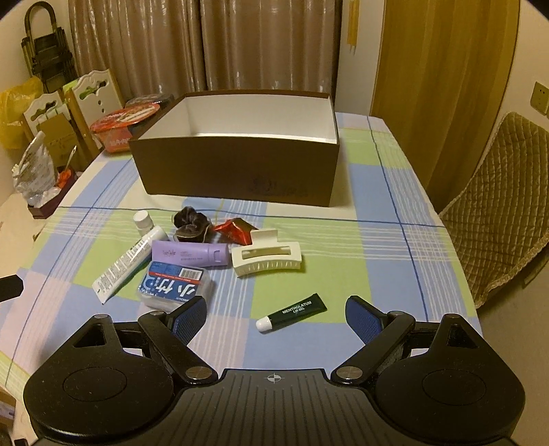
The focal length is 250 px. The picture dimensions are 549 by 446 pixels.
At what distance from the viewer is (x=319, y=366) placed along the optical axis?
0.803 ft

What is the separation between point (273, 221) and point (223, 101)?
337 millimetres

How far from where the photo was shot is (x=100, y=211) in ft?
1.37

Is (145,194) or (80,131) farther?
(80,131)

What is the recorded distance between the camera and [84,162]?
1002 millimetres

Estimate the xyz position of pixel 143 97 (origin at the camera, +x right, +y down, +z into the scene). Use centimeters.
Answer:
(-38.8, -41.6, 60.6)

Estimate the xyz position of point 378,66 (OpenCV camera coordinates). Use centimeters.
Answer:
(30.5, -49.8, 58.0)

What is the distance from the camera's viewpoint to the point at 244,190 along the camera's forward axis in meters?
0.41

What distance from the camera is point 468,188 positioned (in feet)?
2.38

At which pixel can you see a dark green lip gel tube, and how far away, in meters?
(292, 312), 0.276 meters

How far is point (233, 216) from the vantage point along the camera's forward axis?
38.9 centimetres

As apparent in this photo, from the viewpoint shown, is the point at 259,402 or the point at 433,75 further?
the point at 433,75

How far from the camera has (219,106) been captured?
53.2cm

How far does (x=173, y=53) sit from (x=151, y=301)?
1.64 metres

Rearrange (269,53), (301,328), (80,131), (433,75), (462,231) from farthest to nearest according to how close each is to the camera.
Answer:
(269,53) > (80,131) > (462,231) > (433,75) > (301,328)

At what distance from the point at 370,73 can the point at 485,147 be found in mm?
530

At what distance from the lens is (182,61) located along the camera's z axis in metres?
1.28

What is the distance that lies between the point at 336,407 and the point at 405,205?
1.450 ft
